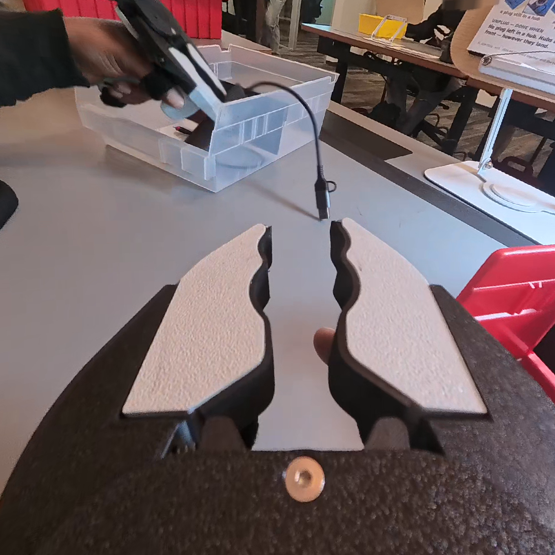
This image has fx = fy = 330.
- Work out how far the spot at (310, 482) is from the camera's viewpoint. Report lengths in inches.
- Around 2.2 inches
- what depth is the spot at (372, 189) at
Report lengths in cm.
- Around 42.9 centimetres
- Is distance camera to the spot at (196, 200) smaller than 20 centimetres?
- No
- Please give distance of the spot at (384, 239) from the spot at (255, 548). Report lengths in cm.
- Around 33.3 centimetres
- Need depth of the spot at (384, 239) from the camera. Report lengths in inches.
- Around 13.6 inches
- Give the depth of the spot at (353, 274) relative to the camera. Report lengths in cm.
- Around 9.7 centimetres
